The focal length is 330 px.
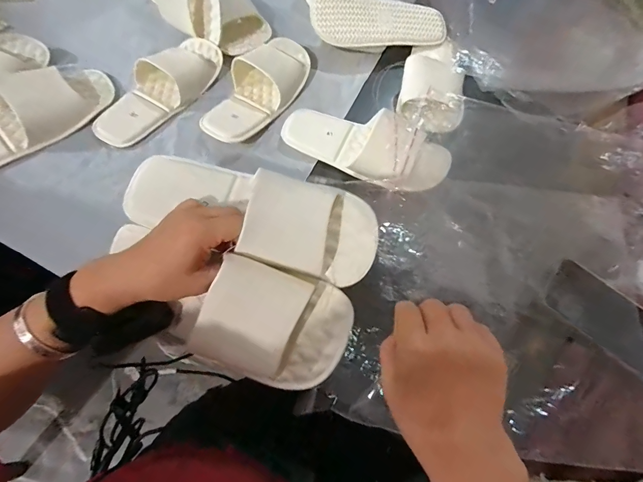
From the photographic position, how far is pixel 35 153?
18.65 inches

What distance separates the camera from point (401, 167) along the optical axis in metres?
0.451

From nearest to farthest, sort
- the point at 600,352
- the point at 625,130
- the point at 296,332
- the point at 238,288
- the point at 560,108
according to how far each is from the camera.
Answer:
the point at 238,288 < the point at 296,332 < the point at 600,352 < the point at 625,130 < the point at 560,108

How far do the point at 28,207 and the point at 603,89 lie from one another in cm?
90.9

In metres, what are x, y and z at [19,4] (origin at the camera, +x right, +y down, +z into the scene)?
(-0.571, -0.448, 0.632)

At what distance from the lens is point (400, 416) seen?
235 mm

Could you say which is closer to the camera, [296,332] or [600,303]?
[296,332]

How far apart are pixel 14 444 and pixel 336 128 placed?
48.92 inches

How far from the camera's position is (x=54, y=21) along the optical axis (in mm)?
640

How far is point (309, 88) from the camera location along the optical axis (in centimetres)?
56.5

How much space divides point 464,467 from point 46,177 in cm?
58.8

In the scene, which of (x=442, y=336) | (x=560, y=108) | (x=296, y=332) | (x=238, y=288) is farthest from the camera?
(x=560, y=108)

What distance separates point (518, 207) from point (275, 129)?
36.3 centimetres

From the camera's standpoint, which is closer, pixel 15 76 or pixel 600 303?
pixel 600 303

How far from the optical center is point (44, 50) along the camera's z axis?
1.809 ft

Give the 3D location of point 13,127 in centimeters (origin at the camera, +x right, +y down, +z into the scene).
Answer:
(-44.5, -16.5, 48.3)

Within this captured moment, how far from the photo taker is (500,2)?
1.978ft

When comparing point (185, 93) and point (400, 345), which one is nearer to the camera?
point (400, 345)

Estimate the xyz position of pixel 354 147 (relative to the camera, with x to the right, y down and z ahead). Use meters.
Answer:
(0.049, -0.140, 0.499)

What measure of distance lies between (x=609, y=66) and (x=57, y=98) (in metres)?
0.860

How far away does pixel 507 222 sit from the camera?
423 millimetres

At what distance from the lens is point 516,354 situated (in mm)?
375

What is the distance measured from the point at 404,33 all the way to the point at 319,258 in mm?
498
